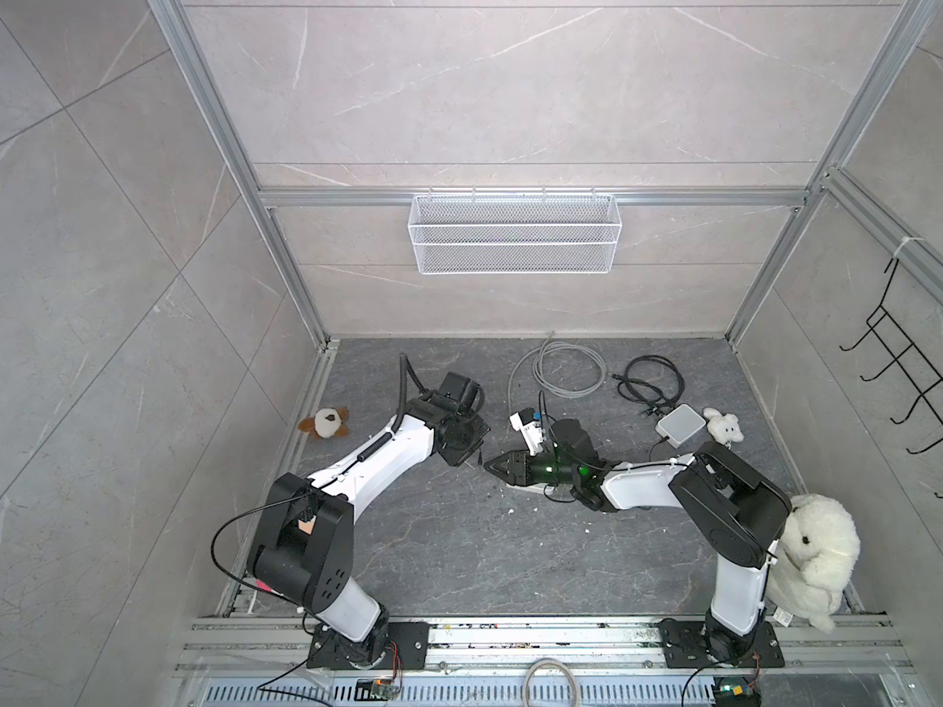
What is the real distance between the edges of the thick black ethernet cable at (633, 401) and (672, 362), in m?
0.175
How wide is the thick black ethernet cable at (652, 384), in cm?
17.0
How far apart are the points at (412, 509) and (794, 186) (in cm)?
107.9
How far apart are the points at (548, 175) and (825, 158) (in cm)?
56.3
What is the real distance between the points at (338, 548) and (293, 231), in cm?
82.9
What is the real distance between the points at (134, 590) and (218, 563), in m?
0.364
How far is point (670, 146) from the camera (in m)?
0.878
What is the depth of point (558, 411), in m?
1.072
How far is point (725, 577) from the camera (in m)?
0.588
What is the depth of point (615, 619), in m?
0.785
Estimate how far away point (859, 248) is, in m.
0.845
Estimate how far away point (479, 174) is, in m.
0.918
